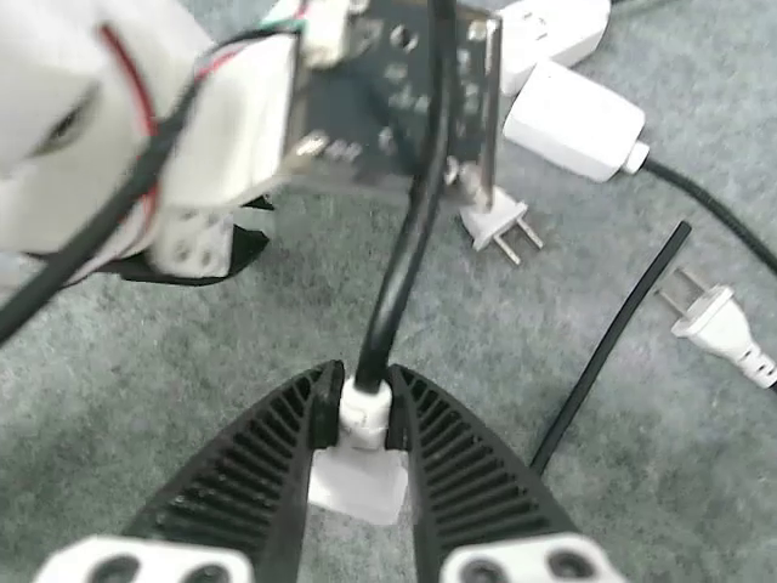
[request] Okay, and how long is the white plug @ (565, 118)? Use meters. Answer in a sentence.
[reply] It measures roughly 0.058 metres.
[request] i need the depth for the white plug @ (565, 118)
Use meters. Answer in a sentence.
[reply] It's 0.218 metres away.
